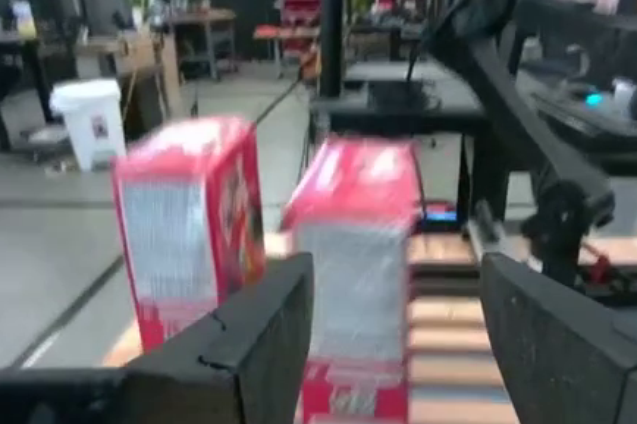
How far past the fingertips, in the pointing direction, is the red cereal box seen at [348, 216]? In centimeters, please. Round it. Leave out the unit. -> 6
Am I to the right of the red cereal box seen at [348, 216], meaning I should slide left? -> yes
